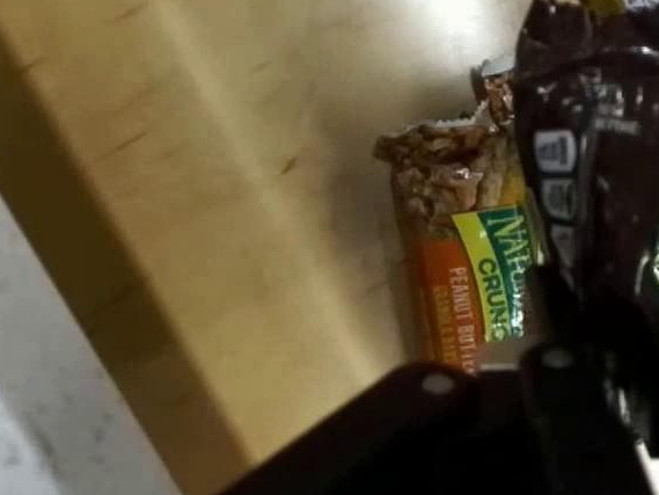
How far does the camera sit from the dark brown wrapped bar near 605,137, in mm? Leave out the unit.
136
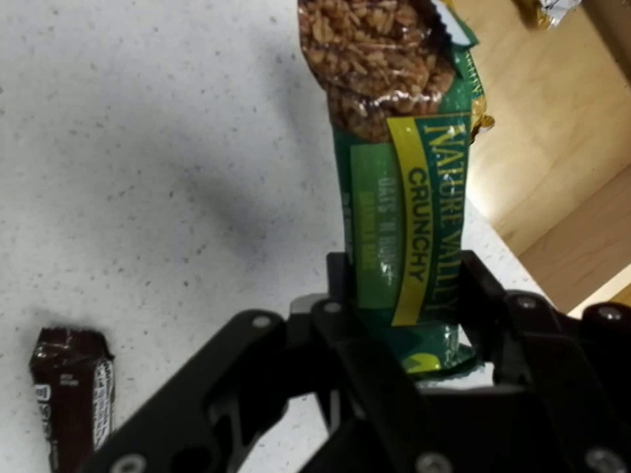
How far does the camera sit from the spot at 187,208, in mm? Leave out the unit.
219
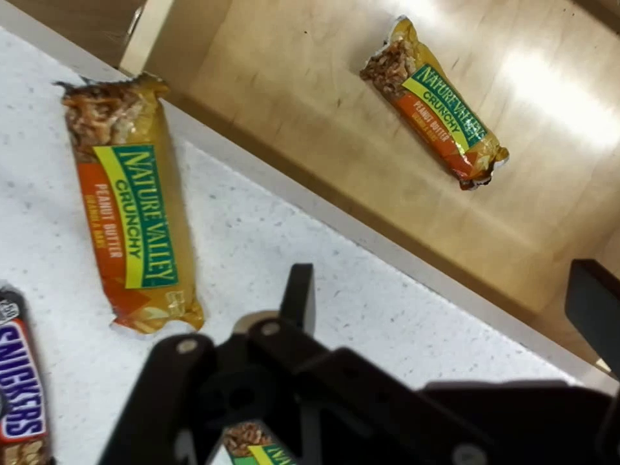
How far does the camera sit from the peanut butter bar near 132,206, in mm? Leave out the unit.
215
